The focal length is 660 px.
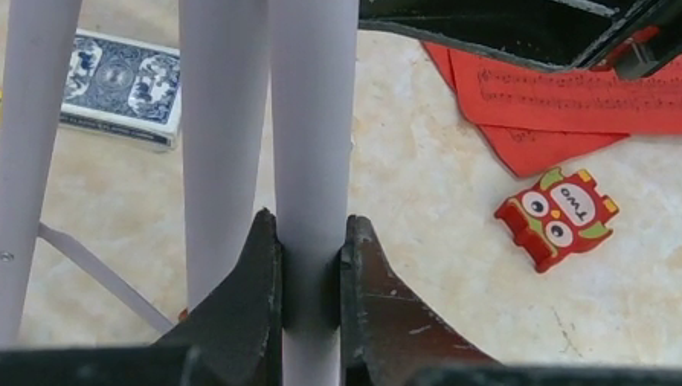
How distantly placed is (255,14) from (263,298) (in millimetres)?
49

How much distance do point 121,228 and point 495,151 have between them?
25.0 cm

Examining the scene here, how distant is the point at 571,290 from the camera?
41.7cm

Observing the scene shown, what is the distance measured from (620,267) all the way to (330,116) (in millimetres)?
380

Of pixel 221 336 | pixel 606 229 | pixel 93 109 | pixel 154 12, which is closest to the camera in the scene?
pixel 221 336

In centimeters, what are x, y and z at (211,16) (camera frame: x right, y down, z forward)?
(-2.3, -3.1, 11.2)

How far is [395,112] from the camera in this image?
0.458 meters

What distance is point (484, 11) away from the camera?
0.165 m

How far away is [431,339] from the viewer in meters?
0.082

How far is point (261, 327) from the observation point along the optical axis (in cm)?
8.6

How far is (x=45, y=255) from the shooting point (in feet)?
1.176

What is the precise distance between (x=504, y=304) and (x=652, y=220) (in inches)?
5.31

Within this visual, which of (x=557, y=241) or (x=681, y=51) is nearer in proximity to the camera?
(x=681, y=51)

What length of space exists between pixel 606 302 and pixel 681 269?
0.066m

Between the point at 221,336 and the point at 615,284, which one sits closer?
the point at 221,336

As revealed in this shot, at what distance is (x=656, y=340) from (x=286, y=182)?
0.373m

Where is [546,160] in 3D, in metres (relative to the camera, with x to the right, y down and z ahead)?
(0.141, -0.023, 0.459)

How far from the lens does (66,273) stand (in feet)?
1.171

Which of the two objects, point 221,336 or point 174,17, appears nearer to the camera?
point 221,336

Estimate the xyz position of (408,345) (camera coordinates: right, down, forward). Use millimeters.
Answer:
(8, 18, 80)

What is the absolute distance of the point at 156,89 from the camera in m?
0.405

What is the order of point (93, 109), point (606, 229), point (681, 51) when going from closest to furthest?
point (681, 51)
point (93, 109)
point (606, 229)

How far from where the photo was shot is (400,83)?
0.472 m
